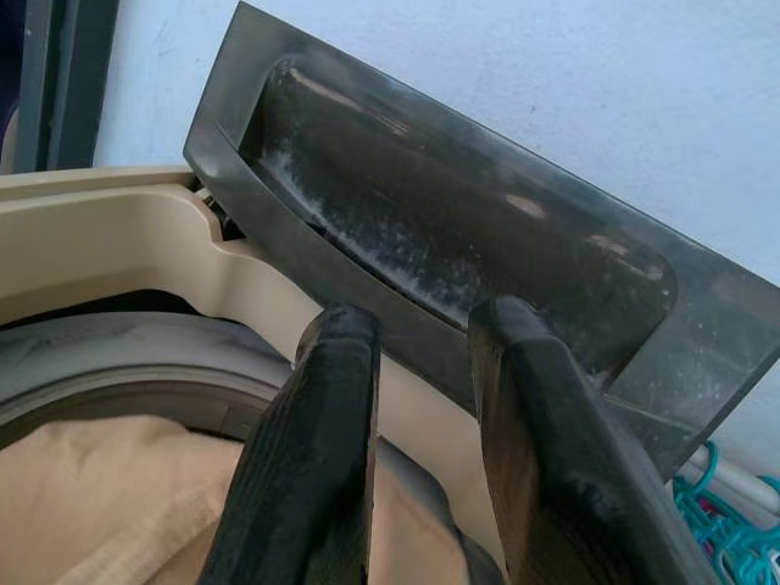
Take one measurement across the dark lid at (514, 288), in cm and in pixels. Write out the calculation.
Real size ≈ 42.6 cm
Edge pixels: (195, 114), (732, 408)
Size in the image = √((732 − 195)² + (408 − 114)²) = 612 px
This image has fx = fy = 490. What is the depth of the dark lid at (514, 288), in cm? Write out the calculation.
Depth = focal length × real size / size in the image = 490 × 42.6 / 612 = 34.1 cm
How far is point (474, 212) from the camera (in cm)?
33.1
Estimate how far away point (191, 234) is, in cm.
39.2
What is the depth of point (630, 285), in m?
0.289
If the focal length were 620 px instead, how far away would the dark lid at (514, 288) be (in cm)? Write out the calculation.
Depth = focal length × real size / size in the image = 620 × 42.6 / 612 = 43.2 cm
